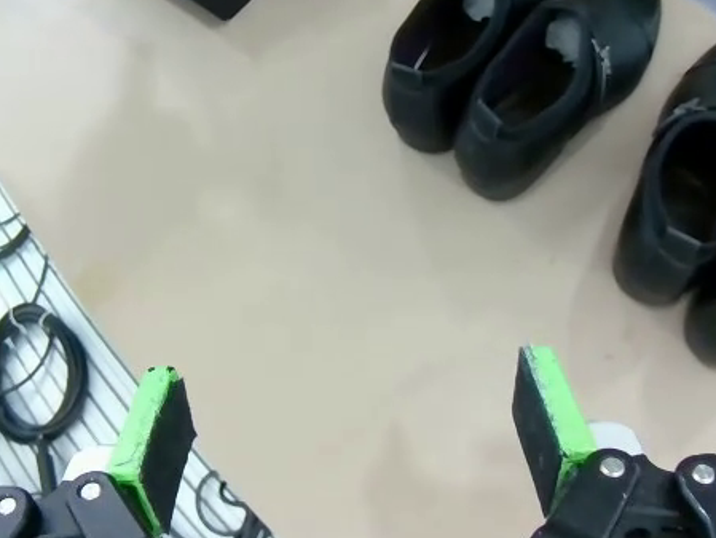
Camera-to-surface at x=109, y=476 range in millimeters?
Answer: 90 mm.
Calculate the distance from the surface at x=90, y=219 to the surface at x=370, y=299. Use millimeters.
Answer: 294 mm.
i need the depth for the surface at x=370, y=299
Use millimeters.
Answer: 443 mm.
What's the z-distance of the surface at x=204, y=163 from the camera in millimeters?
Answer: 512 mm.
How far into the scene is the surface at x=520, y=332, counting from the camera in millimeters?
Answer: 410 mm.
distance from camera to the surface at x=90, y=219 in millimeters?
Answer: 527 mm.
